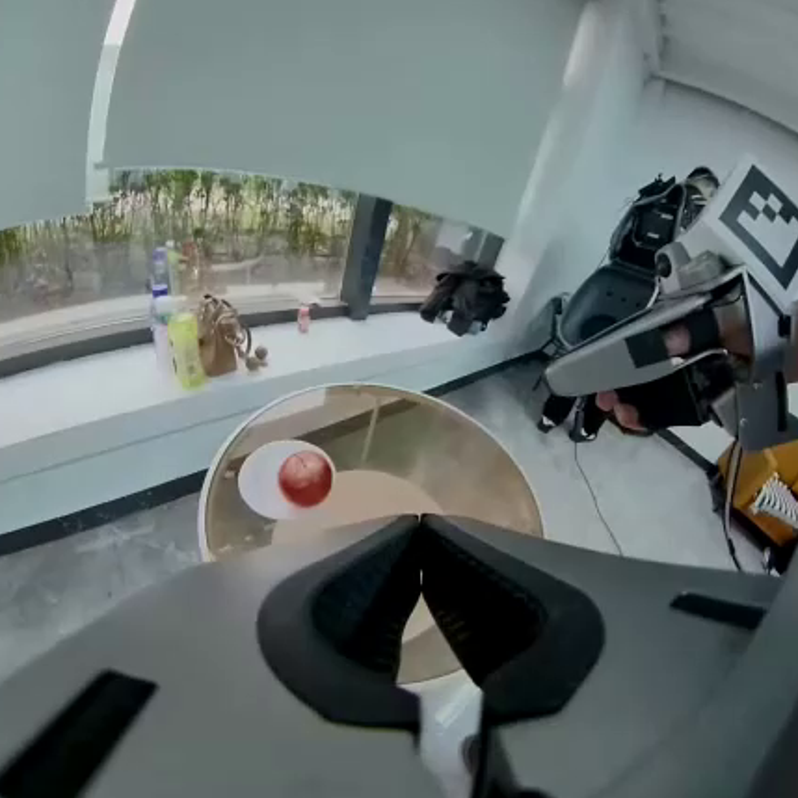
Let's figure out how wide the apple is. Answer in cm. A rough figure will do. 8 centimeters
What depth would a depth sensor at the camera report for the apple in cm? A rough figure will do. 37 centimeters
